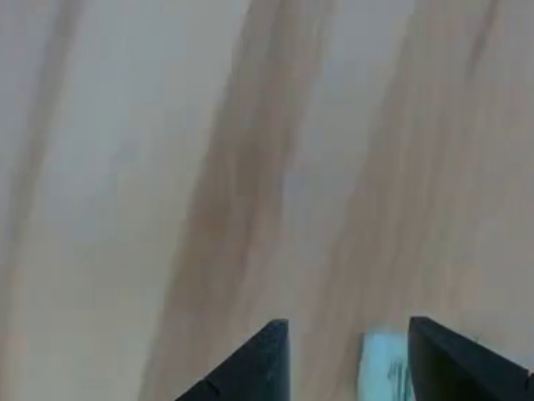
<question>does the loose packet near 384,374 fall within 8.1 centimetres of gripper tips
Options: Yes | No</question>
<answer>Yes</answer>
